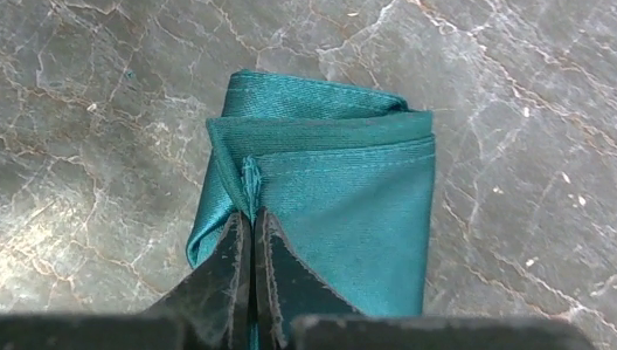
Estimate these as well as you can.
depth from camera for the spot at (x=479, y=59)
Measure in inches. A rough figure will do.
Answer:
Roughly 8 inches
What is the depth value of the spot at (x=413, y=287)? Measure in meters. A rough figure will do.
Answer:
Roughly 0.18 meters
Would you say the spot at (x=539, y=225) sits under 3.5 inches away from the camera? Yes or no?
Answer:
No
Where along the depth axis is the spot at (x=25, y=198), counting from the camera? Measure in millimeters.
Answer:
Roughly 175 millimeters
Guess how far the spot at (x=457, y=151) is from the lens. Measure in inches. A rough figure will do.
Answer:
Roughly 8 inches
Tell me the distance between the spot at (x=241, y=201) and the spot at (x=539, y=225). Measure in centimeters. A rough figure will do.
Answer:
Roughly 12 centimeters
